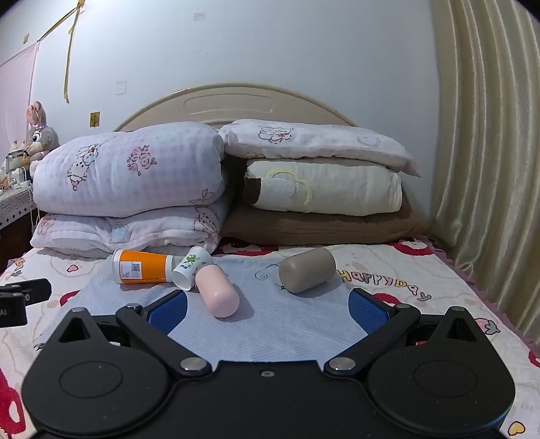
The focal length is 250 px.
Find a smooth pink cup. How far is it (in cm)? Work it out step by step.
Pixel: (220, 296)
Edge pixels: (202, 298), (231, 283)
Size in pixels = √((231 - 202)² + (298 - 283)²) = 33 px
Actual size ≈ 6.0 cm
Distance = focal length · actual size / size in pixels = 250 · 6.0 / 33 = 45.5 cm
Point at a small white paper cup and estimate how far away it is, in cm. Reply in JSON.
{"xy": [197, 258], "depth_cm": 52.6}
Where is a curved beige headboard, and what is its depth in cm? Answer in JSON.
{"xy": [214, 104], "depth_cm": 100.8}
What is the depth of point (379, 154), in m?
0.697
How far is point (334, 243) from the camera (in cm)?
76.4
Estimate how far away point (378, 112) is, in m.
1.064
